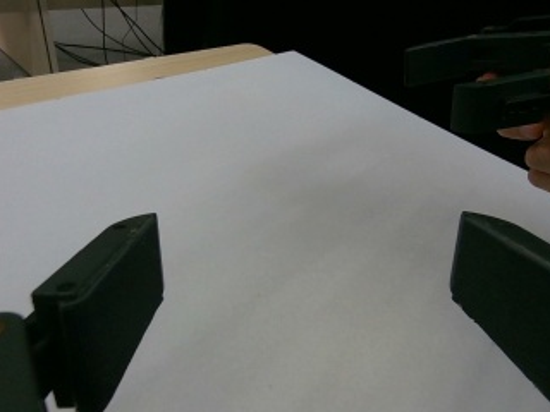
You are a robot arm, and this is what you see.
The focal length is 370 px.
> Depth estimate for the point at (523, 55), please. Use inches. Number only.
8.8
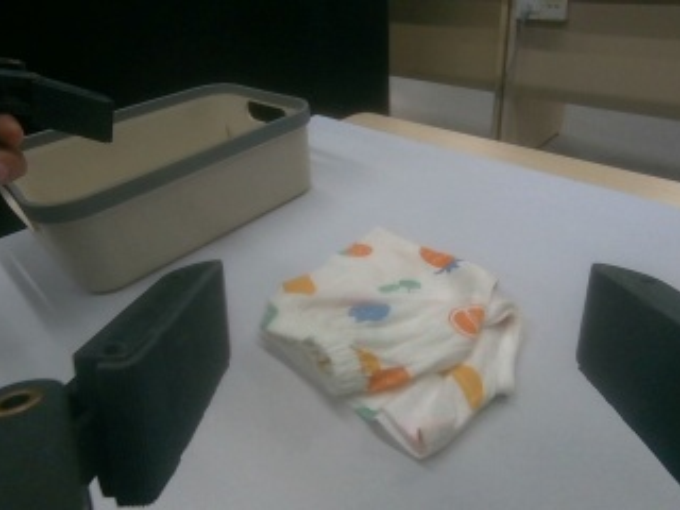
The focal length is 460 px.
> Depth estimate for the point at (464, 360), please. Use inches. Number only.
10.5
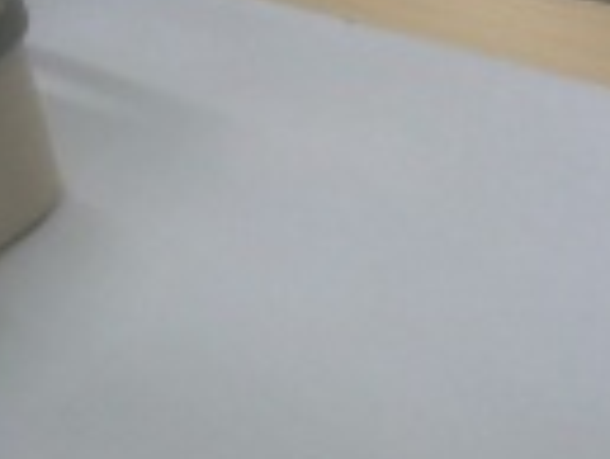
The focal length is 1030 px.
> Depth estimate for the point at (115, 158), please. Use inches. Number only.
17.0
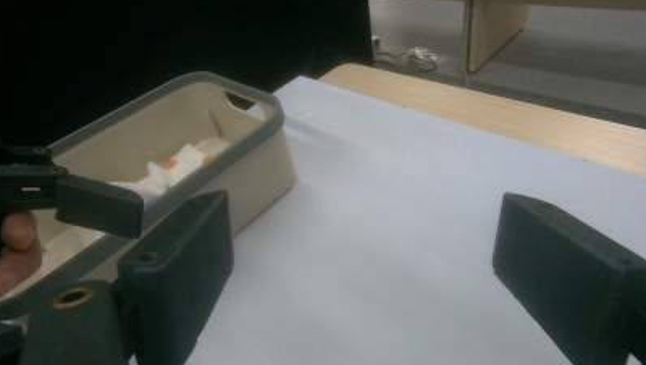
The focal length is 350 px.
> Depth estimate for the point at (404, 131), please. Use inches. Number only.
15.9
